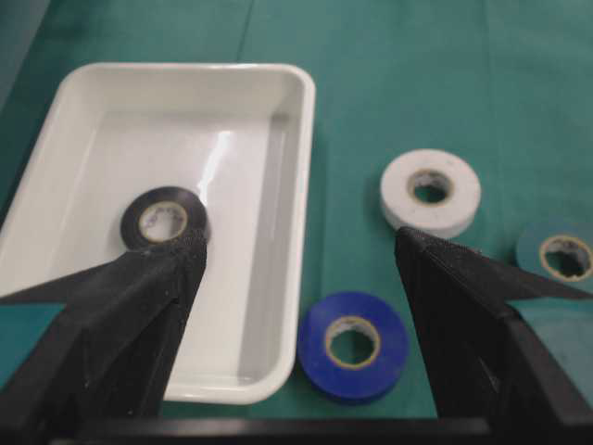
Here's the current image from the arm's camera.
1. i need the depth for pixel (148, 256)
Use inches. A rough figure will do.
5 inches
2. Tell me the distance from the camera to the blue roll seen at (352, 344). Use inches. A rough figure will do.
16 inches
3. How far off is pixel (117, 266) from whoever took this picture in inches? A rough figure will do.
4 inches
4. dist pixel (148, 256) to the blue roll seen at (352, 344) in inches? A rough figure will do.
12 inches
